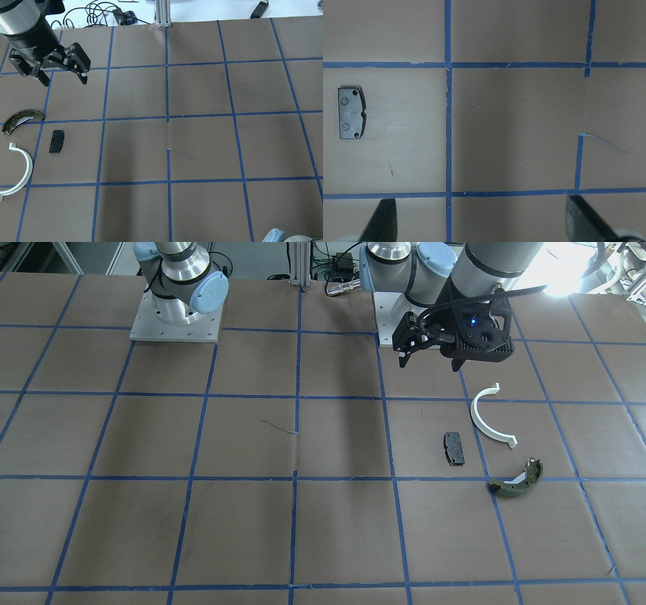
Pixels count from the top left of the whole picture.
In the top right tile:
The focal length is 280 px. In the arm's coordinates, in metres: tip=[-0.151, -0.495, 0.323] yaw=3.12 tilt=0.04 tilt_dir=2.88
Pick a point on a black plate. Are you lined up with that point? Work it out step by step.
Black plate: pixel (352, 111)
Going straight down, the gripper lands at: (458, 112)
Error right in the picture ≈ -0.180 m
Error up in the picture ≈ 0.007 m
Picture right, in the arm's axes = (cos(yaw), sin(yaw)) = (cos(3.12), sin(3.12)) = (-1.000, 0.022)
Picture up, in the arm's axes = (-sin(yaw), cos(yaw)) = (-0.022, -1.000)
Move = error right · picture right + error up · picture up = -0.180 · (-1.000, 0.022) + 0.007 · (-0.022, -1.000) = (0.180, -0.011) m
Target = tip + move = (-0.151, -0.495) + (0.180, -0.011) = (0.029, -0.506) m
Length of the move = √(0.180² + (-0.011)²) = 0.180 m
Lined up (within 0.02 m)? 0.180 ≥ 0.02, so no
